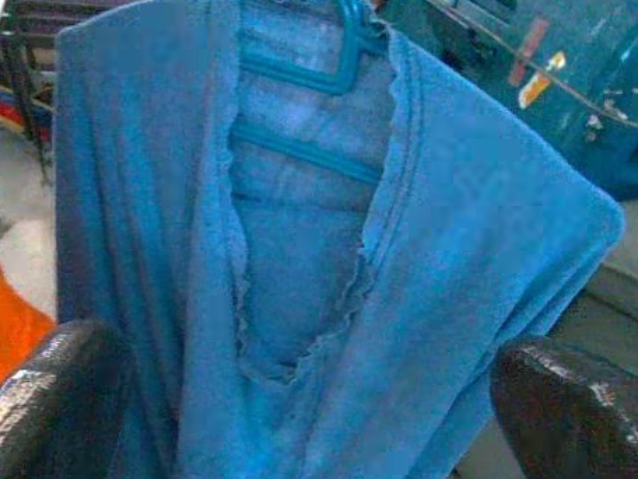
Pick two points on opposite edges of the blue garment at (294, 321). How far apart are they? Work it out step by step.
True size: about 34.2 cm
Endpoints: (56, 149), (467, 446)
Size in pixels = sqrt((467 - 56)^2 + (446 - 149)^2) = 507 px
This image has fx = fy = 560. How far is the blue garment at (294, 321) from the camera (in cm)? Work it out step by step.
Depth = focal length * true size / size in pixels = 560 * 34.2 / 507 = 37.8 cm
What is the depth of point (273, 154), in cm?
33.4
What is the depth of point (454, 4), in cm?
80.5
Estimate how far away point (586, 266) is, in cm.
28.4
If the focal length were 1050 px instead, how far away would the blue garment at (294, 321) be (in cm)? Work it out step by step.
Depth = focal length * true size / size in pixels = 1050 * 34.2 / 507 = 70.8 cm
